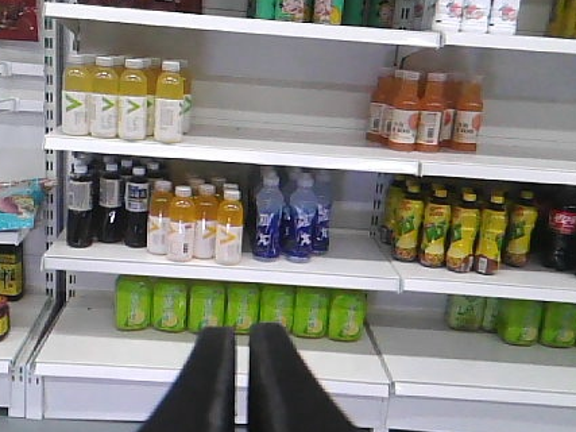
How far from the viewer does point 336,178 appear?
6.274ft

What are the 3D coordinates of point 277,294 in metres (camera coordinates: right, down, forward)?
(-0.031, 0.212, 1.796)

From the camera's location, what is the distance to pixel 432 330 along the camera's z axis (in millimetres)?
1991

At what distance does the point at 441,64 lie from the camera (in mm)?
1811

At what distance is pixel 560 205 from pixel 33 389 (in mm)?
1432

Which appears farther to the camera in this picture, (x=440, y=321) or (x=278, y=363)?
(x=440, y=321)

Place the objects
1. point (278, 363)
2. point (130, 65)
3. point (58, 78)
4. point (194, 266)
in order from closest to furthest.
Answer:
point (278, 363) < point (130, 65) < point (194, 266) < point (58, 78)

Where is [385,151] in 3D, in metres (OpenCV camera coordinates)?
(0.242, -0.162, 1.702)

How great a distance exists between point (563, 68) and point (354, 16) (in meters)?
0.60

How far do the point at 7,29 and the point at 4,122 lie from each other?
9.89 inches

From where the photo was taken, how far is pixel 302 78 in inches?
71.49

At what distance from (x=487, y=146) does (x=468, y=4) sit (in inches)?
16.68

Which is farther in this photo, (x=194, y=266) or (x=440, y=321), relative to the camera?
(x=440, y=321)

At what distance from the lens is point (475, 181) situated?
6.067ft

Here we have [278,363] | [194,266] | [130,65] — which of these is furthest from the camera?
[194,266]

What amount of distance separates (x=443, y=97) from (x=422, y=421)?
2.689 ft

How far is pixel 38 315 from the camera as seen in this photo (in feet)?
5.93

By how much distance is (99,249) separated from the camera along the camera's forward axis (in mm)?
1668

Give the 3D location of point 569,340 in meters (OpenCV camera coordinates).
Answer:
(0.779, 0.347, 1.941)

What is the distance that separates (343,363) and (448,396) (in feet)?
0.87

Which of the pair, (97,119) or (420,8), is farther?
(420,8)

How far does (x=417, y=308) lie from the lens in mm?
1998

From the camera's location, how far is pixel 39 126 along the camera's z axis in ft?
5.92
